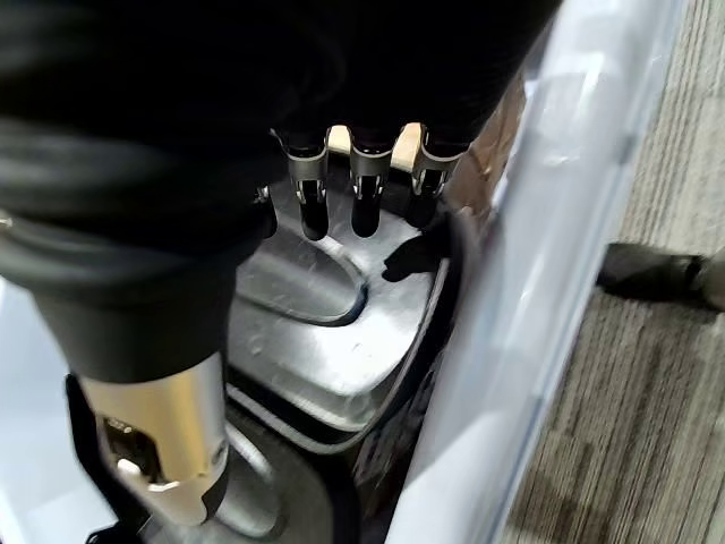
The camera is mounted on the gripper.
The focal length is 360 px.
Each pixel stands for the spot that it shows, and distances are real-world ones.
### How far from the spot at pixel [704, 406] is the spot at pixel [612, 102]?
around 704 mm

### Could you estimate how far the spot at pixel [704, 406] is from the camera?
around 585 mm

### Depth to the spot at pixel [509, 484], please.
around 154 mm

